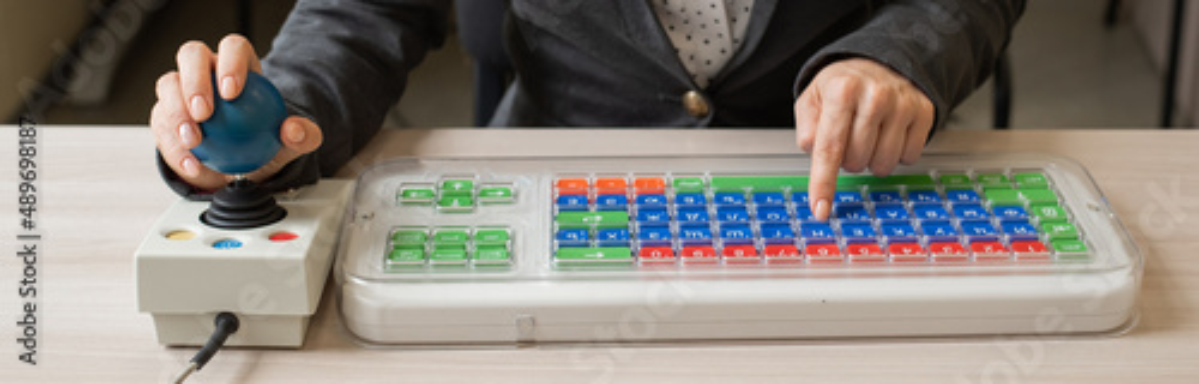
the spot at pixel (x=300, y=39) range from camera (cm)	146
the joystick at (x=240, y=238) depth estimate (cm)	116
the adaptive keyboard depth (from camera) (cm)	119
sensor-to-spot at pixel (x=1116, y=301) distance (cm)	117
